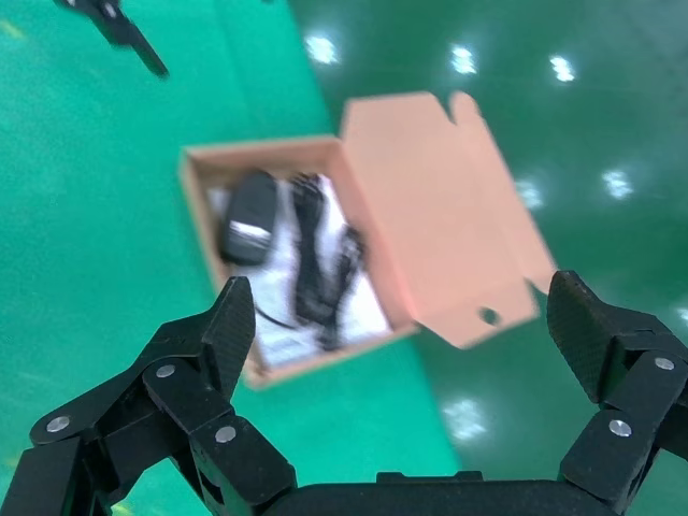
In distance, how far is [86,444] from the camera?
0.087m

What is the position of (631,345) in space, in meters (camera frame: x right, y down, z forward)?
(0.066, 0.020, 0.104)

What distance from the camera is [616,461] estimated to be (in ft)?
0.232

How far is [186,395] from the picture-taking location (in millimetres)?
94

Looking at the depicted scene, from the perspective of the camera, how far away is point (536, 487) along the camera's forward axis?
6.6 cm

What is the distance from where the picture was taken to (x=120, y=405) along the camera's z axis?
0.319 ft

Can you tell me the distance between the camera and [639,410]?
0.082 metres

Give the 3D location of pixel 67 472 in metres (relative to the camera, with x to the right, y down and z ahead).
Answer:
(-0.045, 0.035, 0.077)

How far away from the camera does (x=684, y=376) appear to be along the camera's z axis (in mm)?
90

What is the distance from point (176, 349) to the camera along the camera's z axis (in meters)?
0.111

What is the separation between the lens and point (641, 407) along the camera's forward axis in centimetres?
8.2

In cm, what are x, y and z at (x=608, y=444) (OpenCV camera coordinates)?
(4.4, 3.1, 7.4)
